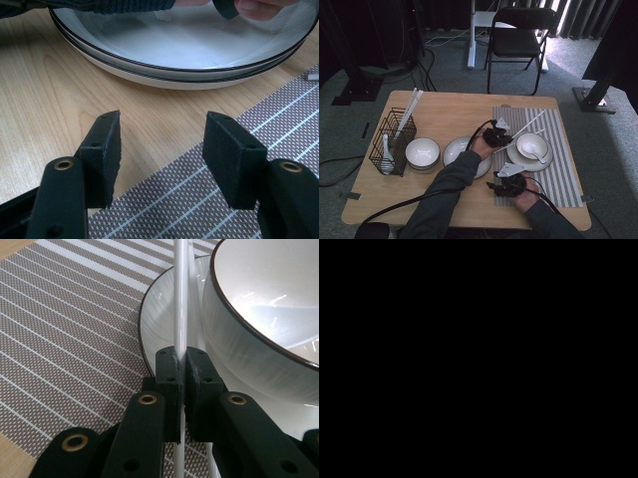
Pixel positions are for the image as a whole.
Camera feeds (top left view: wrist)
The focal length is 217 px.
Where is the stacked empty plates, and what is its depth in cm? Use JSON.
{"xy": [180, 55], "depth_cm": 15.0}
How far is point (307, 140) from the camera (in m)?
0.126
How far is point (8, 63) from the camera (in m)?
0.155
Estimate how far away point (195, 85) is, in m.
0.112
